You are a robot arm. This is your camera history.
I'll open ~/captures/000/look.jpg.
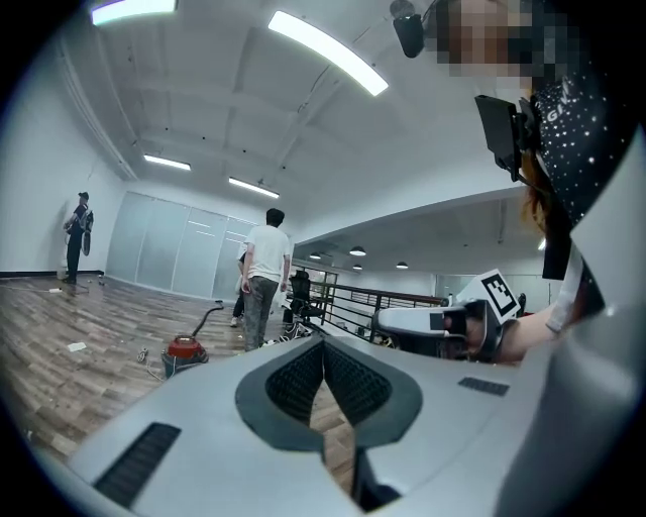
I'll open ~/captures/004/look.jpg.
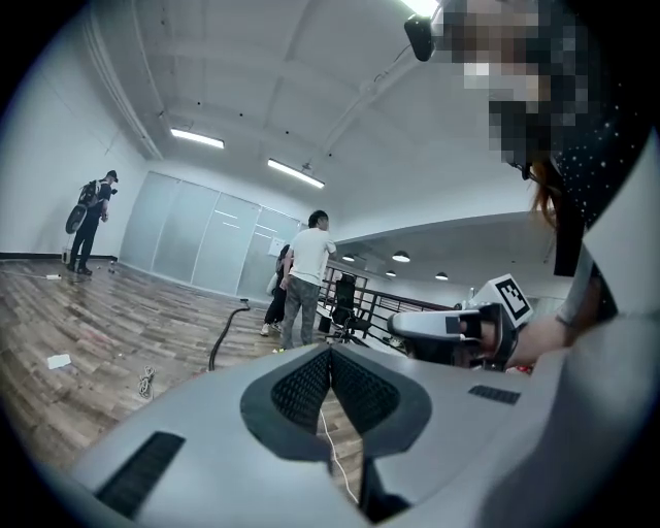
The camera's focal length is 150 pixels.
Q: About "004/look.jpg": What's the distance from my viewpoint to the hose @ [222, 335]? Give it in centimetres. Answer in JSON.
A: {"estimate_cm": 158}
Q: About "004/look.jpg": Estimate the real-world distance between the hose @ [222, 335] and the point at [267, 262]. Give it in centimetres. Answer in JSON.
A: {"estimate_cm": 258}
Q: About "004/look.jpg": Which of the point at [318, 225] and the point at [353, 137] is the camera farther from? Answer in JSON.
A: {"estimate": "point at [353, 137]"}
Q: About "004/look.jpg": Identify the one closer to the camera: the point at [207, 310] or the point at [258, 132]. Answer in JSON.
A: {"estimate": "point at [207, 310]"}
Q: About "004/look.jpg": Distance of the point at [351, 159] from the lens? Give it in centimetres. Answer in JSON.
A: {"estimate_cm": 323}
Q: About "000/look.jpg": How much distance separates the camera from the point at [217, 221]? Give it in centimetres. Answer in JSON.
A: {"estimate_cm": 388}
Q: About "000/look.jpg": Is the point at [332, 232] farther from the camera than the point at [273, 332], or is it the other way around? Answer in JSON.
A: {"estimate": "point at [332, 232]"}
